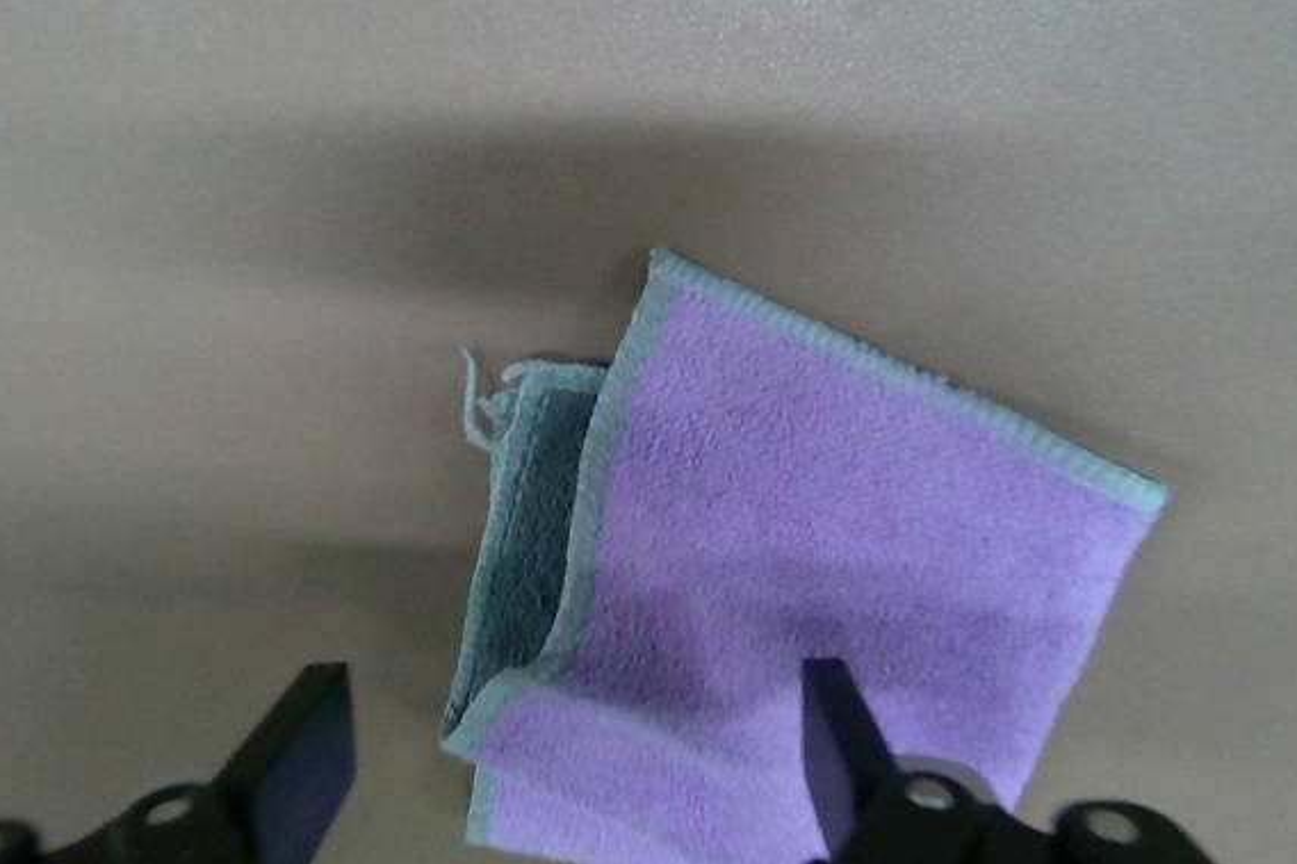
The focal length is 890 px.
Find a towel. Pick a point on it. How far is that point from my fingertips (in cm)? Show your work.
Where the fingertips would meet: pixel (579, 682), depth ≈ 16.4 cm
Towel: pixel (726, 507), depth ≈ 16.6 cm
Forward = object depth − fingertip depth = 16.6 − 16.4 = 0.2 cm
Right of the fingertips ≈ 2.7 cm
Down from the fingertips ≈ -3.2 cm
Straight-line distance = √(forward² + right² + down²) = √(0.2² + 2.7² + (-3.2)²) = 4.2 cm
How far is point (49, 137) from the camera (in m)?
0.172
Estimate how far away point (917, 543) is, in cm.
16.4
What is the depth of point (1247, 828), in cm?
19.1
